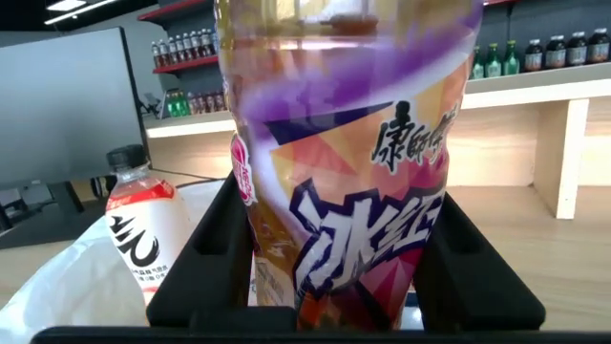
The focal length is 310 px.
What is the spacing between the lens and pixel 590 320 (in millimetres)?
272

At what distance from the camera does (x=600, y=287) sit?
303 mm

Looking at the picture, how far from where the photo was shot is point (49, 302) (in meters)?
0.269

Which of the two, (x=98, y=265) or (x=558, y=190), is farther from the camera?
(x=558, y=190)

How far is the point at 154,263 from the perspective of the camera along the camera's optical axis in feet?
0.891

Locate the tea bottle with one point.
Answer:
(352, 163)

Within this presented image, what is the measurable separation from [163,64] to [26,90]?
1.615 metres

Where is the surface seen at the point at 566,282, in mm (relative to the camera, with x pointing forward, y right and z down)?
(315, 270, 113)

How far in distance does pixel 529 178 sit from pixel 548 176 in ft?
0.202

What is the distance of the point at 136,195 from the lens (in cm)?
26.4

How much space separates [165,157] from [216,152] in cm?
16.2

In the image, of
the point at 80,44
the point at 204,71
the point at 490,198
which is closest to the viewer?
the point at 490,198

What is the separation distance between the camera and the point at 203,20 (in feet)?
6.707

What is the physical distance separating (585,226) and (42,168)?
40.68 inches

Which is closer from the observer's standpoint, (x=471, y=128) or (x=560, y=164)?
(x=560, y=164)

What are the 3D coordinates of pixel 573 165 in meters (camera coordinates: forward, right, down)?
(0.379, 0.333, -0.008)

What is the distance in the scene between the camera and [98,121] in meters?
0.673

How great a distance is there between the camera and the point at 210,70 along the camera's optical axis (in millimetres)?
2191
